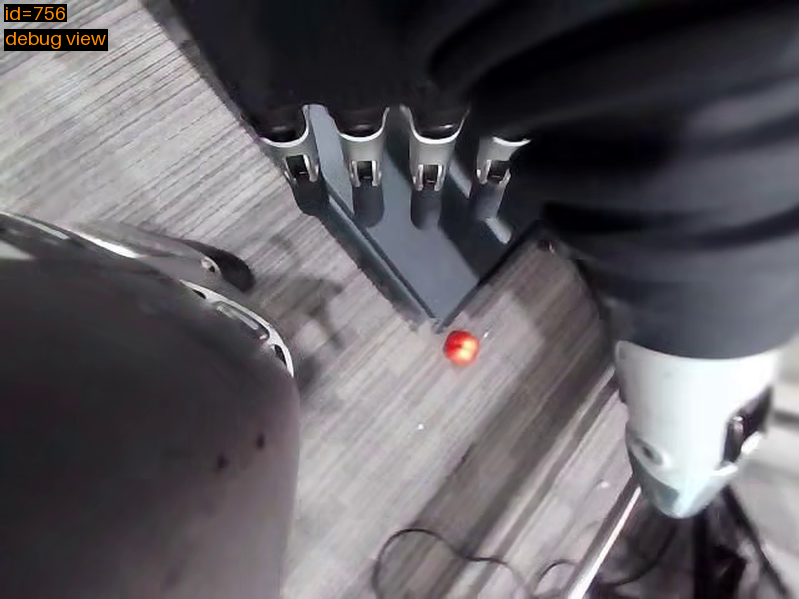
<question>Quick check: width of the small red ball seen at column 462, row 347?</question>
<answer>About 2.5 inches, judging by the image.</answer>
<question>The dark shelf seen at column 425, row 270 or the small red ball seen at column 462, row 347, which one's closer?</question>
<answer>Should be the dark shelf.</answer>
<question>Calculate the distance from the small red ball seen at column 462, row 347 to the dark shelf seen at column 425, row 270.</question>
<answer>Roughly 7.7 inches in a straight line.</answer>
